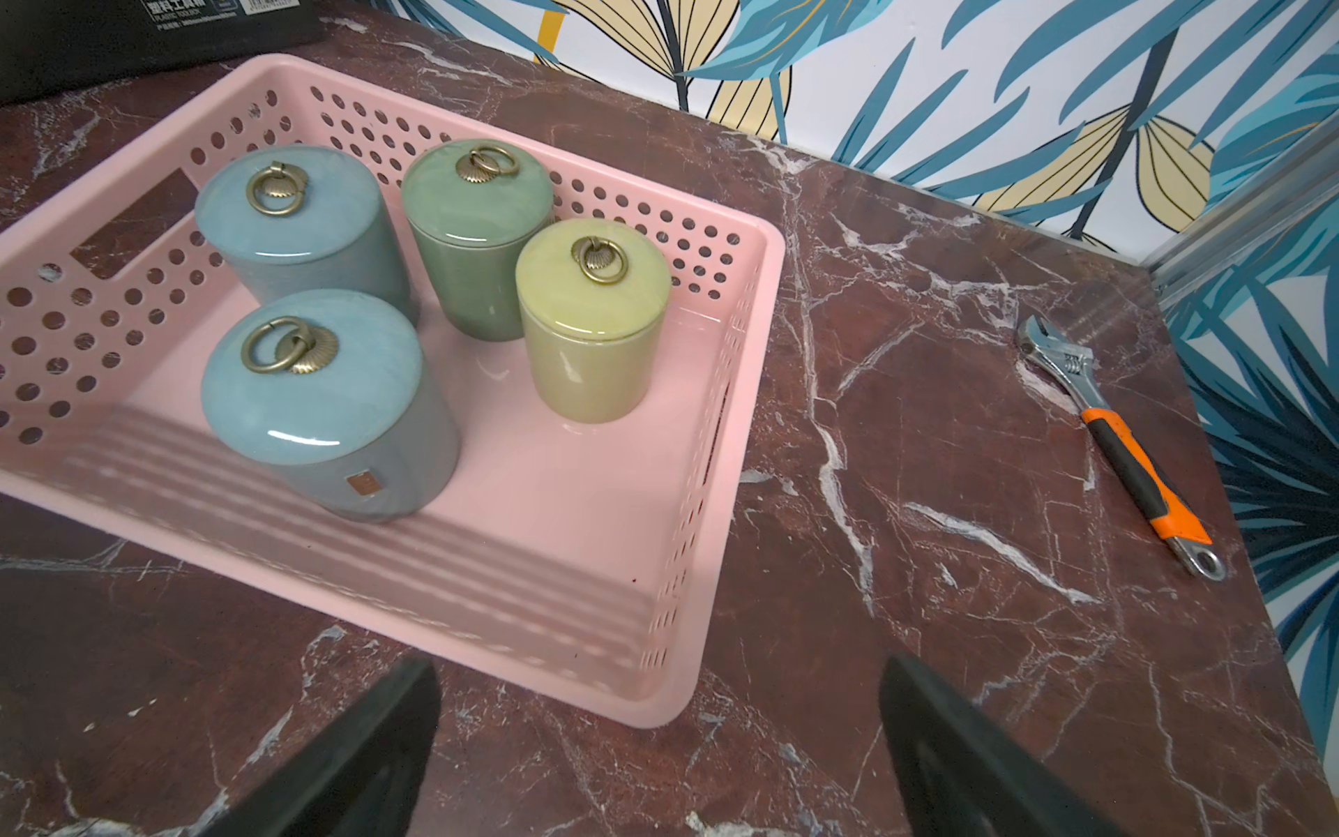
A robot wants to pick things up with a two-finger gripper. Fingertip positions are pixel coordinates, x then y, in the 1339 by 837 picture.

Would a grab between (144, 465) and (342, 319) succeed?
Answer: No

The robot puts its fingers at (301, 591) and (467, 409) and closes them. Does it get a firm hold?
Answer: No

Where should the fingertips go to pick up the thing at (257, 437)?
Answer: [[224, 457], [425, 333]]

